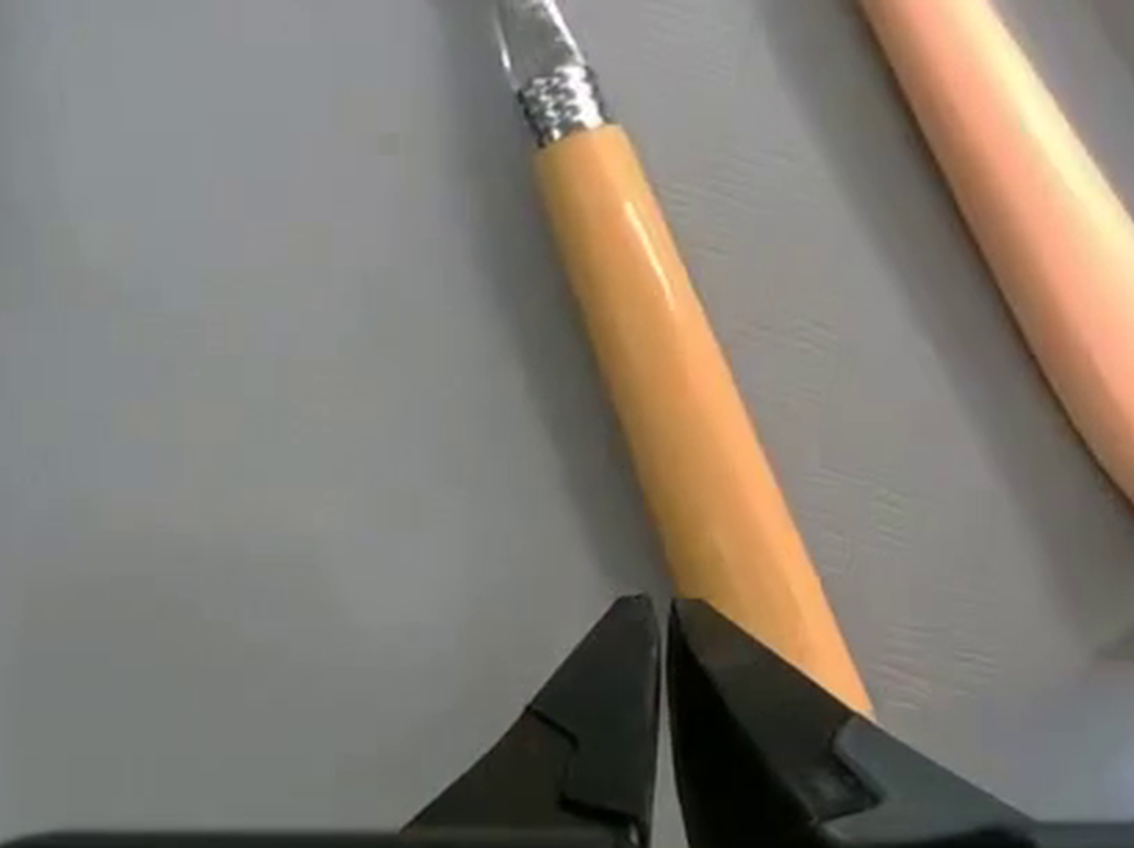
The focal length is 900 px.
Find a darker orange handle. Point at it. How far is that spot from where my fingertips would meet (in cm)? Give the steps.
Where the fingertips would meet: pixel (681, 646), depth ≈ 10.9 cm
Darker orange handle: pixel (780, 594), depth ≈ 11.2 cm
Forward = object depth − fingertip depth = 11.2 − 10.9 = 0.3 cm
Right of the fingertips ≈ 1.3 cm
Down from the fingertips ≈ -0.6 cm
Straight-line distance = √(forward² + right² + down²) = √(0.3² + 1.3² + (-0.6)²) = 1.5 cm
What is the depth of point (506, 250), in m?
0.128
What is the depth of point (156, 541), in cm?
12.3
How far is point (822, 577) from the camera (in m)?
0.124
